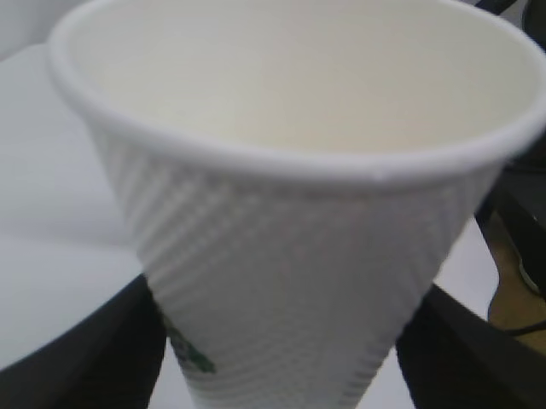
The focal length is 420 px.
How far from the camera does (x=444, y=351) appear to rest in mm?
89

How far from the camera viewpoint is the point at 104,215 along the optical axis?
0.358 metres

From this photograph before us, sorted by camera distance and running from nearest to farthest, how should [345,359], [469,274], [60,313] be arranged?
1. [345,359]
2. [60,313]
3. [469,274]

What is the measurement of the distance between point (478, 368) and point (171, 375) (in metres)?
0.210

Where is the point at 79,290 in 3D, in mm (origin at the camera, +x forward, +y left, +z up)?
(294, 134, -70)

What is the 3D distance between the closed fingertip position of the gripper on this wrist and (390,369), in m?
0.175

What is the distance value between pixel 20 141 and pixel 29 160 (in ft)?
0.136

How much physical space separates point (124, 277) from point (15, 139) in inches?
9.49

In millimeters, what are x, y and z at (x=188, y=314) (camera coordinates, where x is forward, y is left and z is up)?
(77, 16, -23)

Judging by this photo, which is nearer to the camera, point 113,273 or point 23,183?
point 113,273

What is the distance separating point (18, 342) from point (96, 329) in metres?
0.221

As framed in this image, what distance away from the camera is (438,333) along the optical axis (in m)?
0.091

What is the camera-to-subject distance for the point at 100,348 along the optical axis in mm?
80

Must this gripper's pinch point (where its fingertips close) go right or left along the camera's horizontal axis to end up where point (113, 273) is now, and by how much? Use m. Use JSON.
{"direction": "left", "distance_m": 0.118}

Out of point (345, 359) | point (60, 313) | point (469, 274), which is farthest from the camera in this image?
point (469, 274)

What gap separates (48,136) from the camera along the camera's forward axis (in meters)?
0.451

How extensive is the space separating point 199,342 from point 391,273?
0.133 ft

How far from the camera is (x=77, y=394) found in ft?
0.229

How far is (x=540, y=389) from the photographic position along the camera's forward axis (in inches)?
2.54

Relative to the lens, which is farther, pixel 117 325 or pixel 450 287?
pixel 450 287

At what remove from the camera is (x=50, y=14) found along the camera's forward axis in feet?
2.034

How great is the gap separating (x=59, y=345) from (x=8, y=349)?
218 mm

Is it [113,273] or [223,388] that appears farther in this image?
[113,273]

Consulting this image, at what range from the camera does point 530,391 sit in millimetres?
64

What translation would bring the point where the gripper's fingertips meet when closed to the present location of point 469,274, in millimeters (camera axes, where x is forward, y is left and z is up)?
(216, -154, -35)

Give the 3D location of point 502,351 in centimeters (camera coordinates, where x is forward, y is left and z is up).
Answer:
(7.7, -4.2, -2.9)

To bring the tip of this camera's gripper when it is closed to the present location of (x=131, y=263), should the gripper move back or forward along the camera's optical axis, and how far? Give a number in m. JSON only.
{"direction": "forward", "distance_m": 0.196}
